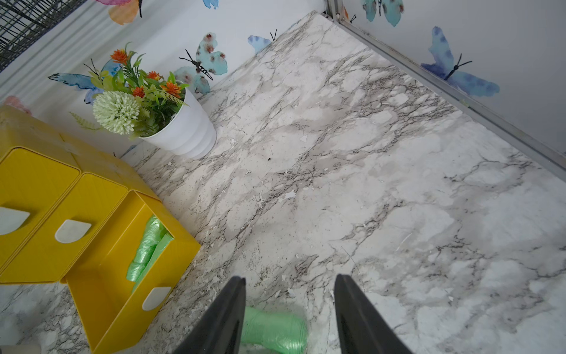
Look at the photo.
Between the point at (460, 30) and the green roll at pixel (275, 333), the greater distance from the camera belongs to the point at (460, 30).
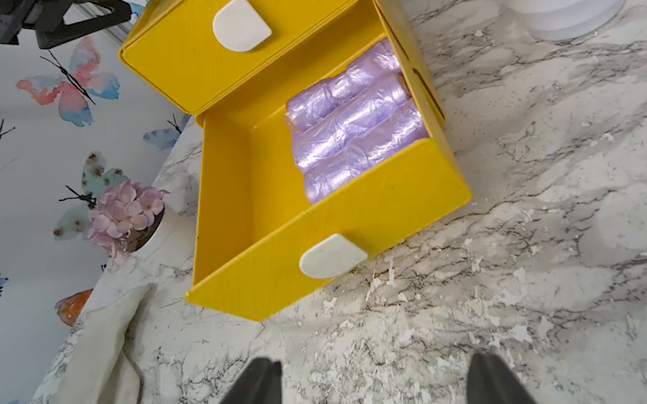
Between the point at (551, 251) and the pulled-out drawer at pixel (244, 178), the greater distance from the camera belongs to the pulled-out drawer at pixel (244, 178).
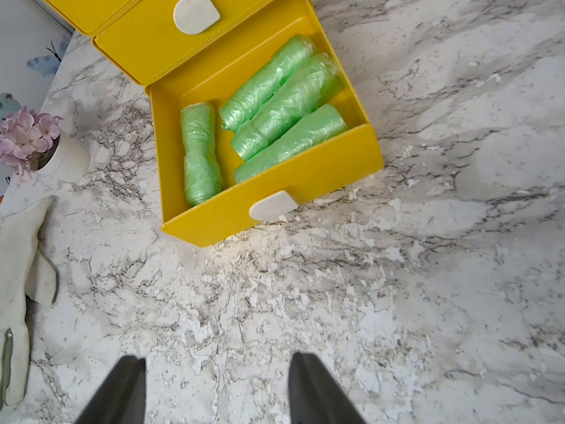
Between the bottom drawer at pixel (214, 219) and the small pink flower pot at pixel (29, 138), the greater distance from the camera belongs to the small pink flower pot.
